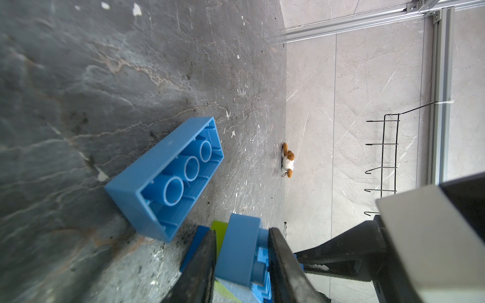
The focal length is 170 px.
the loose long blue brick near (168, 176) height off gripper centerline, wrist view:
up: 39mm
the loose long blue brick near (168, 176) left/right of gripper:
left
